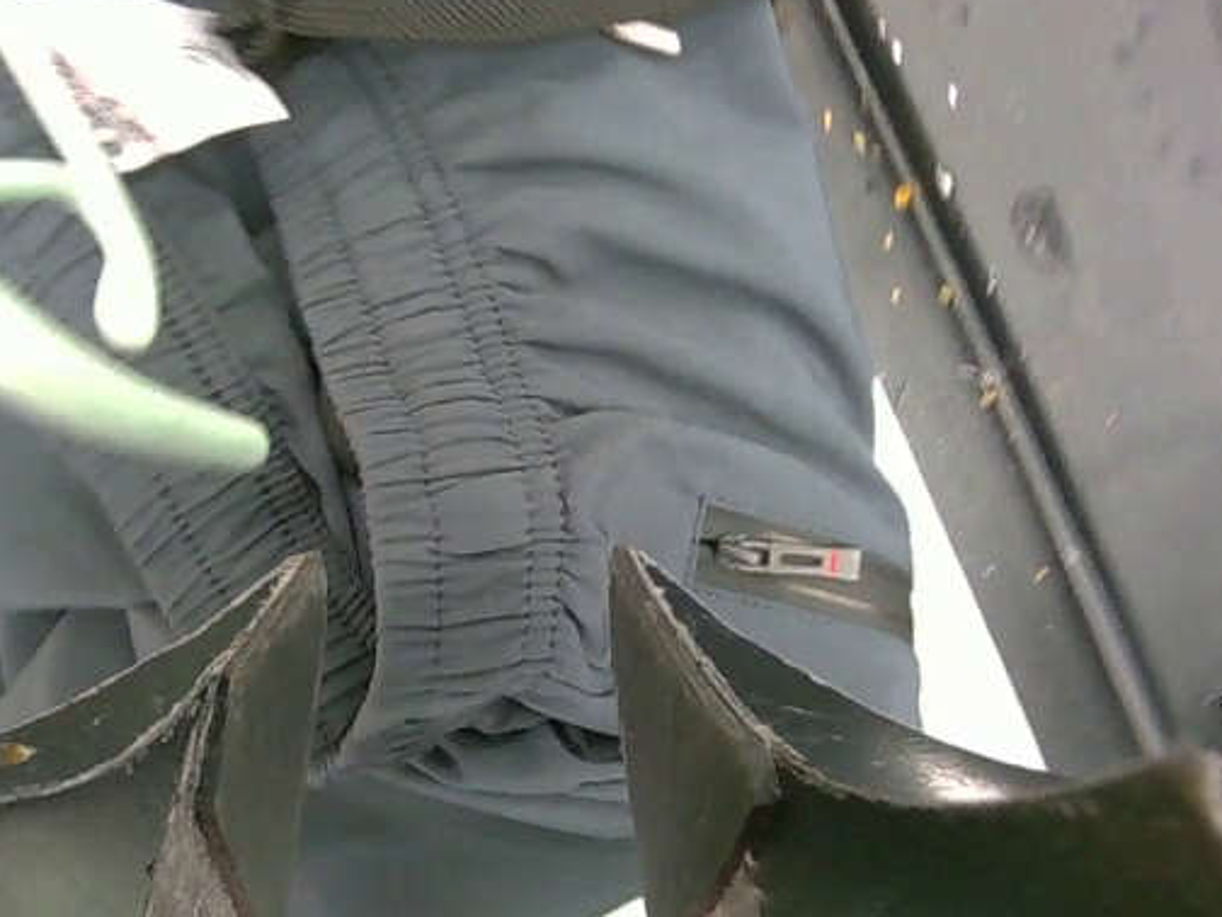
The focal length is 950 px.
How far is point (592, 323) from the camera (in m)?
0.189
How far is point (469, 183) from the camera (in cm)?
19.1
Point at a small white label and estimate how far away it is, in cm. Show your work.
Location: (149, 66)
Edge pixels: (78, 102), (215, 20)
Size in the image = √((215 - 78)² + (102 - 20)²) = 160 px
True size ≈ 3.1 cm
Depth = focal length · true size / size in the image = 950 · 3.1 / 160 = 18.4 cm
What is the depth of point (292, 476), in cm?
20.8
